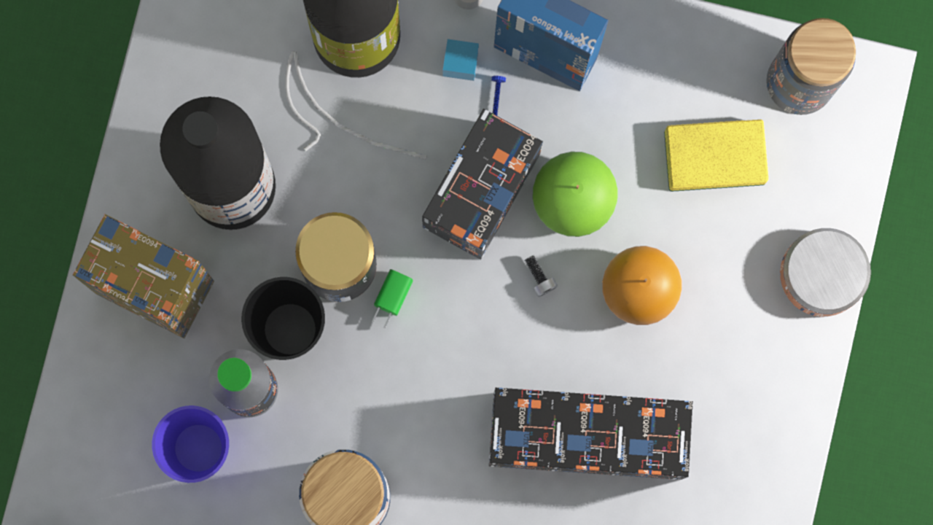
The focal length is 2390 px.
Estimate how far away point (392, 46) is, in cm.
234.3
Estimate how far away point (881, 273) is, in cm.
309.8
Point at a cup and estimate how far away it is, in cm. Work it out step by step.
Position in the image: (283, 318)
Edge pixels: (241, 318), (324, 318)
Span in pixels = 324 - 241 = 83 px
Real span ≈ 8.2 cm
Distance from the camera = focal length * real span / span in pixels = 2390 * 8.2 / 83 = 236.1 cm
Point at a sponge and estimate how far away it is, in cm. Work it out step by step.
Position in the image: (716, 155)
Edge pixels: (666, 158), (765, 152)
Span in pixels = sqrt((765 - 666)^2 + (158 - 152)^2) = 99 px
Real span ≈ 9.8 cm
Distance from the camera = focal length * real span / span in pixels = 2390 * 9.8 / 99 = 236.6 cm
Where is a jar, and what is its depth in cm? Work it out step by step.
Position in the image: (811, 66)
Edge pixels: (782, 47), (840, 86)
Span in pixels = sqrt((840 - 782)^2 + (86 - 47)^2) = 70 px
Real span ≈ 6.6 cm
Distance from the camera = focal length * real span / span in pixels = 2390 * 6.6 / 70 = 225.3 cm
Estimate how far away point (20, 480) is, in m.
2.338
